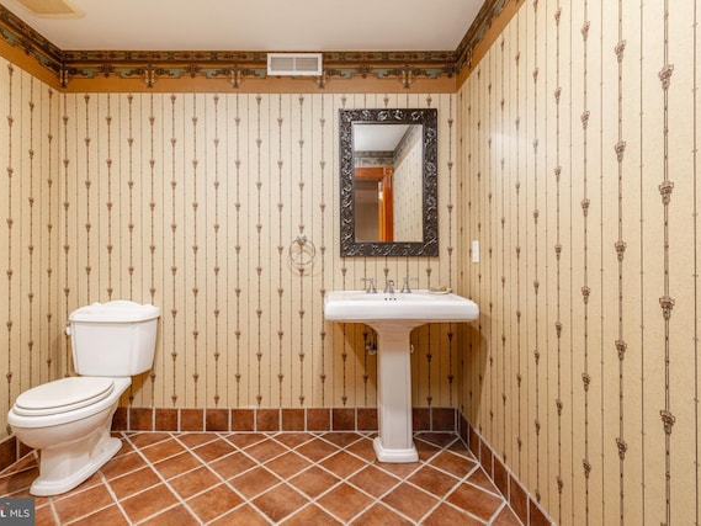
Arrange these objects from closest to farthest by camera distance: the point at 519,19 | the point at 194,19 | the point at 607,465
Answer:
the point at 607,465 < the point at 519,19 < the point at 194,19

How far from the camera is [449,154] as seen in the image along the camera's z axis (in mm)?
2381

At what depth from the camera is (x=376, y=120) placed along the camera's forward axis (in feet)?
7.72

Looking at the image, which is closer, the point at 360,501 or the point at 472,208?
the point at 360,501

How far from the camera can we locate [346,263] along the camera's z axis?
93.7 inches

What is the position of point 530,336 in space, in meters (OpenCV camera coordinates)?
(0.73, 0.30, 1.54)

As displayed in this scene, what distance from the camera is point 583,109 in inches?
47.8

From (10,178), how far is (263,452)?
2015mm

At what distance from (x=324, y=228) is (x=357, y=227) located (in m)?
0.21

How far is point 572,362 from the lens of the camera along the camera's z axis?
128cm

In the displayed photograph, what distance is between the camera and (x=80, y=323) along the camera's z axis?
2.13 metres

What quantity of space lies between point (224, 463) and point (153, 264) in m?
1.25

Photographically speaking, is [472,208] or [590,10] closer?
[590,10]

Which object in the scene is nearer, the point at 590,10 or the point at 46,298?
the point at 590,10

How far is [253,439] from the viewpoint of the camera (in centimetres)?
228

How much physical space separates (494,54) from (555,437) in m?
1.72

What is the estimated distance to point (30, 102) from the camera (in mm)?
2095

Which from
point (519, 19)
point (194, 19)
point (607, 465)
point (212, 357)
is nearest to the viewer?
point (607, 465)

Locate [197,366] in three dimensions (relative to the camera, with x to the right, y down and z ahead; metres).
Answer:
(-0.97, 0.65, 2.36)

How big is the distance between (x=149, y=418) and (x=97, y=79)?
84.4 inches

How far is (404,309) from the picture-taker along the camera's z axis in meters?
1.78

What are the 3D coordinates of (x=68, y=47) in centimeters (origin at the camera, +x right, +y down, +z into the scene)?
(-172, -131, 226)

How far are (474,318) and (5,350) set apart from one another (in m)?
2.41
